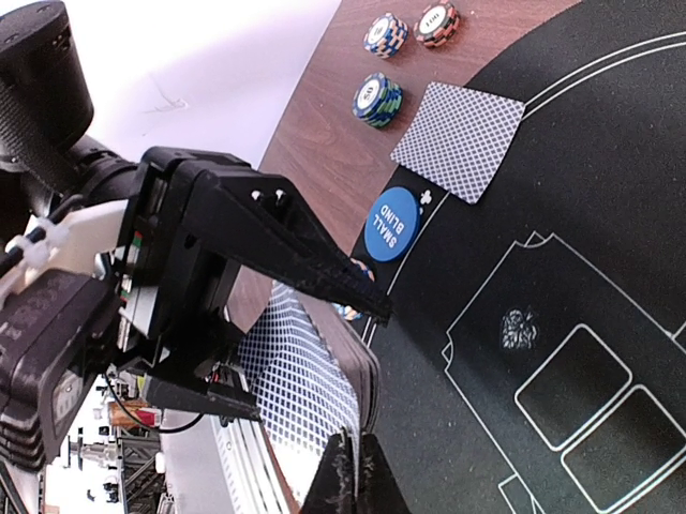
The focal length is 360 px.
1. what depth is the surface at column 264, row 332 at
14.7 cm
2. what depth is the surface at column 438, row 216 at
20.3 cm
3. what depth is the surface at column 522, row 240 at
15.6 cm
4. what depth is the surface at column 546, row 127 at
15.4 cm
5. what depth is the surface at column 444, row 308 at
18.6 cm
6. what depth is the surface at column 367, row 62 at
31.3 cm
